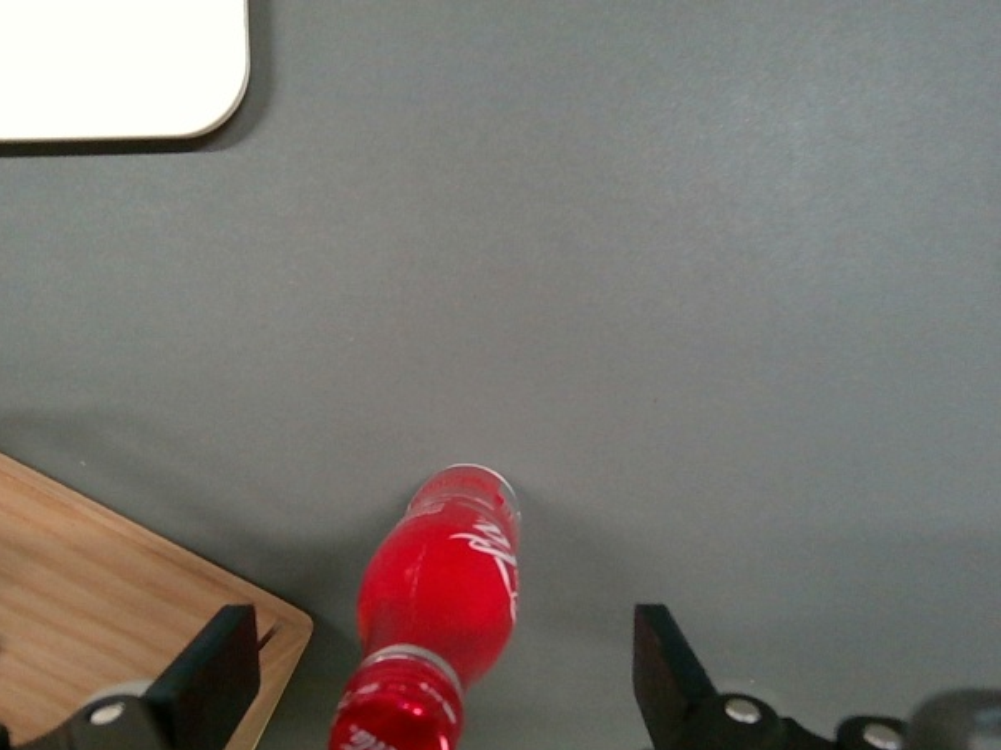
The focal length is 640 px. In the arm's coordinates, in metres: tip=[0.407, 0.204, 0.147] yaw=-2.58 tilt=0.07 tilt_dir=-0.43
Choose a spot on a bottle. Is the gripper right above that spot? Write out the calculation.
Bottle: at (438, 615)
Going straight down, the gripper lands at: (451, 568)
Gap right in the picture ≈ -0.003 m
Gap up in the picture ≈ -0.010 m
Picture right, in the arm's axes = (cos(yaw), sin(yaw)) = (cos(-2.58), sin(-2.58)) = (-0.846, -0.533)
Picture up, in the arm's axes = (-sin(yaw), cos(yaw)) = (0.533, -0.846)
Move = gap right × picture right + gap up × picture up = -0.003 × (-0.846, -0.533) + (-0.010) × (0.533, -0.846) = (-0.003, 0.010) m
Goal = tip + move = (0.407, 0.204) + (-0.003, 0.010) = (0.404, 0.214) m
Distance to move = √((-0.003)² + 0.010²) = 0.010 m
Lined up (within 0.02 m)? 0.010 < 0.02, so yes
